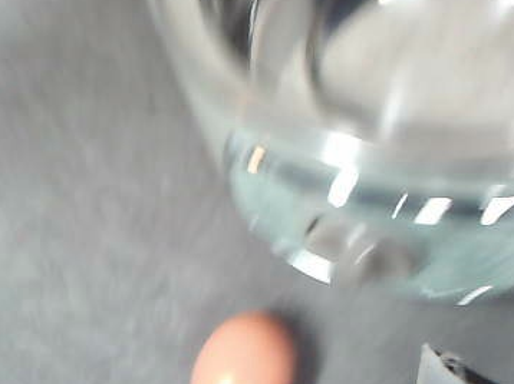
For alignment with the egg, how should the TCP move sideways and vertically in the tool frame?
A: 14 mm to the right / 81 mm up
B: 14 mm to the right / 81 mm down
B
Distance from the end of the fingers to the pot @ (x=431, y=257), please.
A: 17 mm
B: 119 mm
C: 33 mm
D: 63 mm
B
